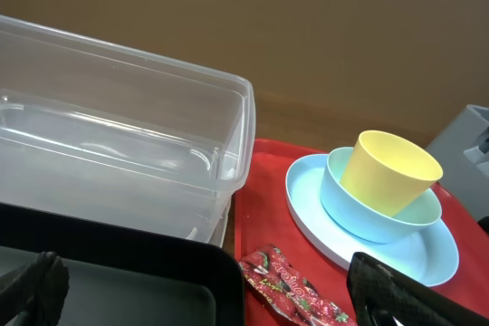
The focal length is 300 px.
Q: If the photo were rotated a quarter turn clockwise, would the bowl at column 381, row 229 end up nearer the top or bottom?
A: bottom
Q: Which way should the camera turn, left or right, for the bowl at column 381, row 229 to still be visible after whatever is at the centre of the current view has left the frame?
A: right
